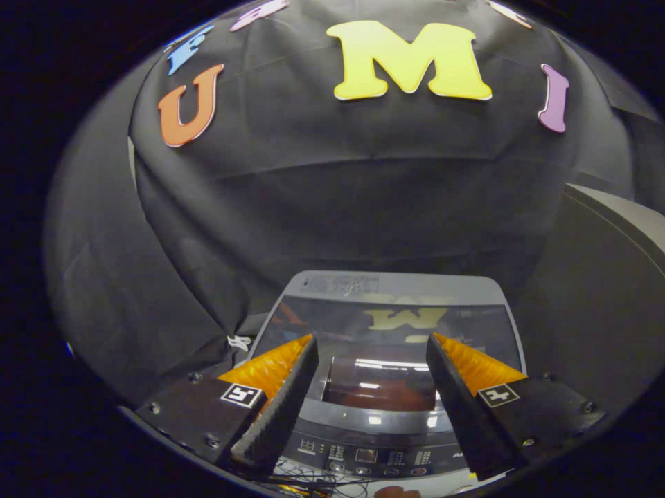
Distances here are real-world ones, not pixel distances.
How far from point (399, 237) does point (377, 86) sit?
254 millimetres

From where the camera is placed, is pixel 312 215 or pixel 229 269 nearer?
pixel 312 215

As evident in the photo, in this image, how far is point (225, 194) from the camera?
0.352 metres

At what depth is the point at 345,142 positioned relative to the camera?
0.851 feet

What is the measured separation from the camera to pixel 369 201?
0.992 ft

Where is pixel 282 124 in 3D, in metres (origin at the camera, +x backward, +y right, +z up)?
(-0.258, -0.080, 0.196)

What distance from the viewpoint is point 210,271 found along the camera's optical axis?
48.5 centimetres

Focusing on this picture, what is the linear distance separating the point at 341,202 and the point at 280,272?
203mm

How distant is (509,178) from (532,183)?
0.148ft

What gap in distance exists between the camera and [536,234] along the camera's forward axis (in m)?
0.251

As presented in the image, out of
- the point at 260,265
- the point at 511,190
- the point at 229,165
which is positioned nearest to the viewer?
the point at 511,190

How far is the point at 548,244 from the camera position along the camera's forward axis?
0.820 ft

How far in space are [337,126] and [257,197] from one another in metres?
0.177

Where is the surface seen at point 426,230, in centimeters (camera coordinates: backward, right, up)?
(-30.5, 13.6, 3.2)

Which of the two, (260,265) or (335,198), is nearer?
(335,198)

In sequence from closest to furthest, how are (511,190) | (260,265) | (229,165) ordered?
(511,190), (229,165), (260,265)

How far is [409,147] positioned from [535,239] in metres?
0.275

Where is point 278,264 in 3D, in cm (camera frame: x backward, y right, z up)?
(-41.3, -10.4, -3.3)

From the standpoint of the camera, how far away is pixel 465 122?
201 mm

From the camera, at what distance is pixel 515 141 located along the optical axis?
7.40 inches

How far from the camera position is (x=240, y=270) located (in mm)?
455

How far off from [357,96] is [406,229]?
0.229 meters

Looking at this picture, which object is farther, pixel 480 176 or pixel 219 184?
pixel 219 184
